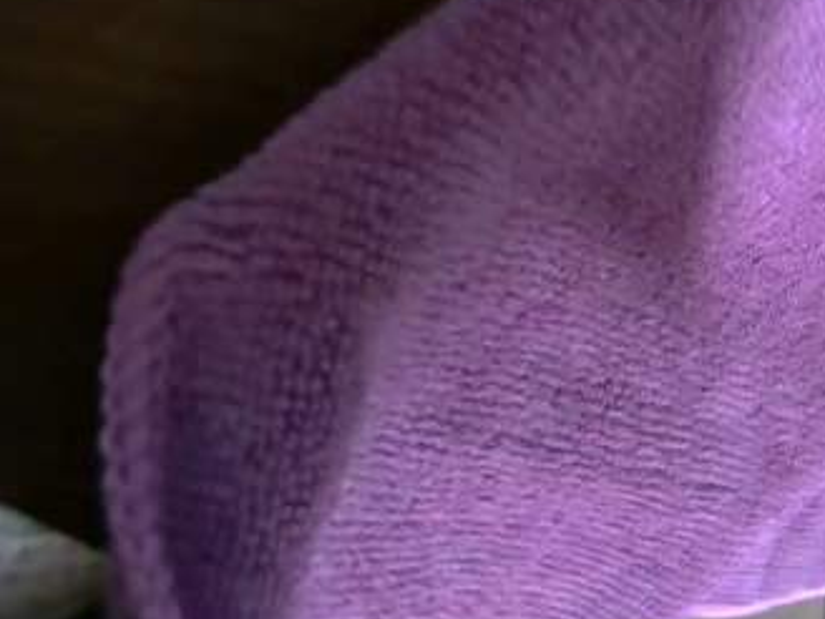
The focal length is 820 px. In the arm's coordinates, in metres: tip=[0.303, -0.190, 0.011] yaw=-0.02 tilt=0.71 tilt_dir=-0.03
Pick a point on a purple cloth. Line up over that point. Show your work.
Purple cloth: at (602, 330)
Spot straight below the gripper: (427, 502)
Error right in the picture ≈ 0.029 m
Error up in the picture ≈ 0.017 m
Picture right, in the arm's axes = (cos(yaw), sin(yaw)) = (cos(-0.02), sin(-0.02)) = (1.000, -0.020)
Picture up, in the arm's axes = (-sin(yaw), cos(yaw)) = (0.020, 1.000)
Move = error right * picture right + error up * picture up = 0.029 * (1.000, -0.020) + 0.017 * (0.020, 1.000) = (0.029, 0.016) m
Target = tip + move = (0.303, -0.190) + (0.029, 0.016) = (0.332, -0.174) m
Length of the move = sqrt(0.029^2 + 0.016^2) = 0.033 m
Lined up to begin with (within 0.02 m)? 0.033 >= 0.02, so no
